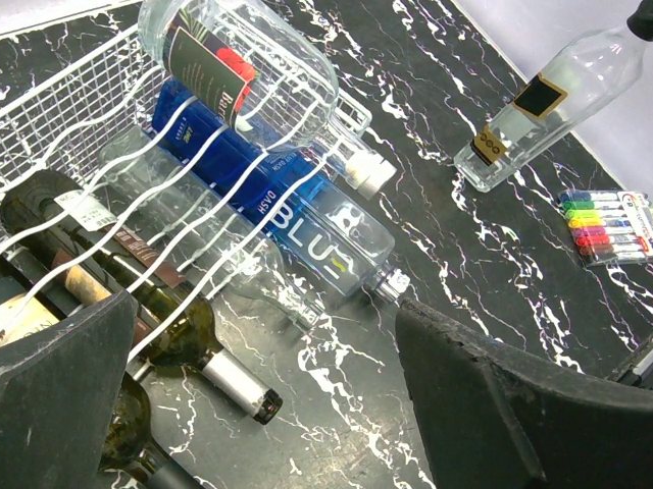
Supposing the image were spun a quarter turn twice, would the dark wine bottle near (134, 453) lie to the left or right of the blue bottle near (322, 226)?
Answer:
Right
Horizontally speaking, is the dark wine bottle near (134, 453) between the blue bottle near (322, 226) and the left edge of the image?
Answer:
Yes
